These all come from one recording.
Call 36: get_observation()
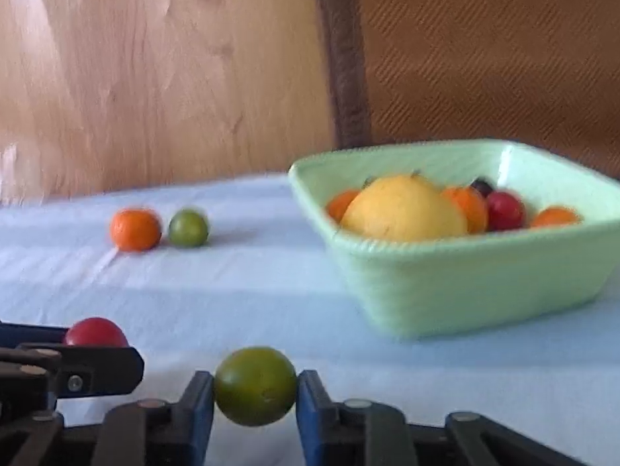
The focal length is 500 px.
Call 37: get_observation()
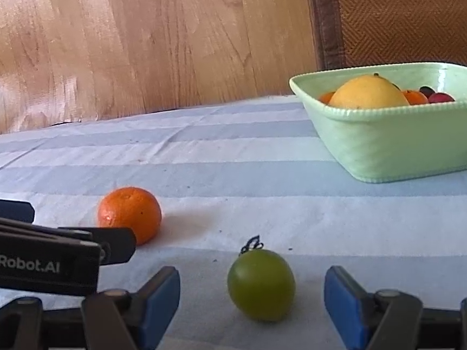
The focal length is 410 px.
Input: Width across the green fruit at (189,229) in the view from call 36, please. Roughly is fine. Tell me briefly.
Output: The green fruit at (189,229) in the view from call 36 is approximately 3 cm in width.
